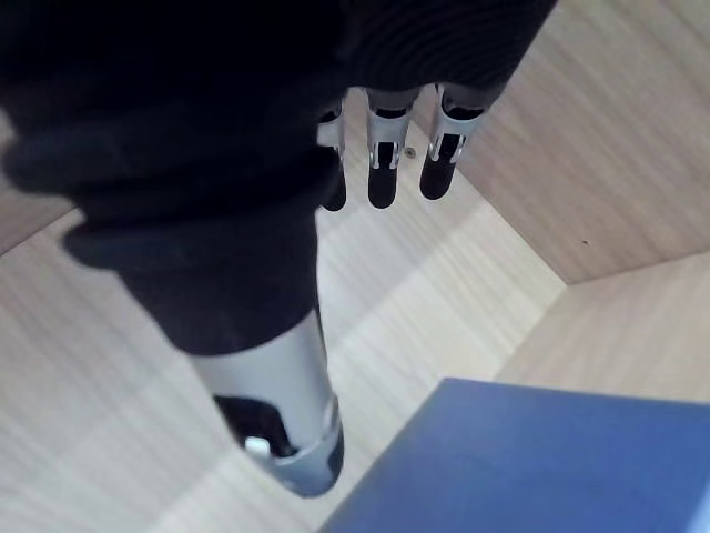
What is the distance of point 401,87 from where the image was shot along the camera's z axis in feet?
0.23

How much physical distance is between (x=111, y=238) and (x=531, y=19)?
3.21 inches

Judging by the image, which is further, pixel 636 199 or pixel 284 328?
pixel 636 199

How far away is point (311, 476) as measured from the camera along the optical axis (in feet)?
0.25

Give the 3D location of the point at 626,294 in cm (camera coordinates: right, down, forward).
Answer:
(26.8, 1.5, 32.0)

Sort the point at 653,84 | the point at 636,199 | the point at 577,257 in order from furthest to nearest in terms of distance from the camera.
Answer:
1. the point at 577,257
2. the point at 636,199
3. the point at 653,84

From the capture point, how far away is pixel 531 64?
0.27 m

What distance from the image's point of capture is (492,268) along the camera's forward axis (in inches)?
15.51

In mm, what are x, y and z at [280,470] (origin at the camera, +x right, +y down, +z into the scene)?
(-15, 43, 76)

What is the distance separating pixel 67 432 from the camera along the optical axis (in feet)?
0.88

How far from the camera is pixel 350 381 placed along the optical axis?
1.080ft

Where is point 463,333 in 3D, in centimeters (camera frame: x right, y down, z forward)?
(12.9, 6.0, 37.0)

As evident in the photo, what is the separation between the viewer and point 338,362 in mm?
331

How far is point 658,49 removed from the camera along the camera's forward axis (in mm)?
208

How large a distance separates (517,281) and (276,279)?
404mm

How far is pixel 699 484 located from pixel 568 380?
0.19 metres

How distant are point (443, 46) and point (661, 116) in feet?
0.91

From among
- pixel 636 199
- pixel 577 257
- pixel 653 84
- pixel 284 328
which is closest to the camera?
pixel 284 328

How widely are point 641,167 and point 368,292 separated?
0.25 metres

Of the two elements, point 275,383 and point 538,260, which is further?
point 538,260

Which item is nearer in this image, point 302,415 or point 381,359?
point 302,415

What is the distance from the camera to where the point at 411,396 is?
0.34 meters
